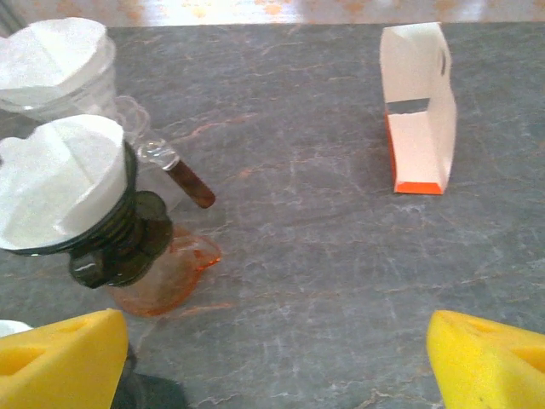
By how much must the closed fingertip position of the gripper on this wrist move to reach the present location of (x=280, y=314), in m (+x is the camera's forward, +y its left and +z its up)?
(0.234, -0.004, -0.076)

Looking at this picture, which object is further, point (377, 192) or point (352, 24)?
point (352, 24)

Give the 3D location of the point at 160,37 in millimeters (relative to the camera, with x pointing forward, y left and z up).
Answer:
(640, 224, 317)

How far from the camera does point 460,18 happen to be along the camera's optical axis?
0.543m

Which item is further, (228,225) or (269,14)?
(269,14)

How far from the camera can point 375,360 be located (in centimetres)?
29.5

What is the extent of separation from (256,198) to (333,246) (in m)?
0.110

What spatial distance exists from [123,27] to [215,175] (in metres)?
0.472

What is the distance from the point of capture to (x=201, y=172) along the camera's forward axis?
440 mm

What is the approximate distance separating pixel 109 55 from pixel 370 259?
305 millimetres

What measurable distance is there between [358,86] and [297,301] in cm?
32.8

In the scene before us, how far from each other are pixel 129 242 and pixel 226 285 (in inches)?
4.89

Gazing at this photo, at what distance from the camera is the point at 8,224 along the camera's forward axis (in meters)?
0.214

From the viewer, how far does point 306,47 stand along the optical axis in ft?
1.832

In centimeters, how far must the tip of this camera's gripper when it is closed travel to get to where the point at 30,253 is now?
18.7

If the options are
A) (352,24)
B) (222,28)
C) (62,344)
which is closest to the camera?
(62,344)

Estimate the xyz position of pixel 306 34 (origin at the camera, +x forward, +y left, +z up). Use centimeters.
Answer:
(58.1, -5.3, 29.3)

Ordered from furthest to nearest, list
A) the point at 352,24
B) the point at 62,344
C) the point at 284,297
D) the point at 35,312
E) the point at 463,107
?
the point at 352,24 > the point at 463,107 > the point at 35,312 > the point at 284,297 > the point at 62,344

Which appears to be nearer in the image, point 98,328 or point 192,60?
point 98,328

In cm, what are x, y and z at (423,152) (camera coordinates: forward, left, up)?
(40.4, -18.0, 5.9)

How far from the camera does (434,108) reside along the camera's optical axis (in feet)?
1.266

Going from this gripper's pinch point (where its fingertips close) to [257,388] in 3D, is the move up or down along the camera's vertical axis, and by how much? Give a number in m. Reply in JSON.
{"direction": "down", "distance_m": 0.132}

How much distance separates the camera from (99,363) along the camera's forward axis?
8.0 cm

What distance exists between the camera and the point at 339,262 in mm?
348

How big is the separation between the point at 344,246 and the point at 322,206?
0.056m

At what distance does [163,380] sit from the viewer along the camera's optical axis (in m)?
0.309

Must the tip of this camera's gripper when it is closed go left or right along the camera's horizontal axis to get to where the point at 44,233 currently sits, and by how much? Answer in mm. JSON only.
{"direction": "left", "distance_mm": 147}
